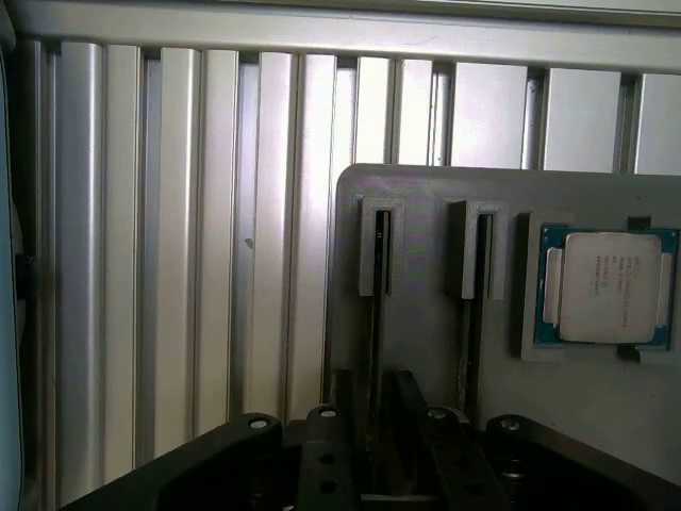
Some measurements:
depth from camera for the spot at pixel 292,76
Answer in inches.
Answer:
6.9
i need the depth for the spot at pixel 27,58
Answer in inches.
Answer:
6.7
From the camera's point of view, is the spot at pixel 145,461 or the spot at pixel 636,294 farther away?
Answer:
spot at pixel 145,461
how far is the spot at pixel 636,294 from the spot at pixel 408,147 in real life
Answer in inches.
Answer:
4.1
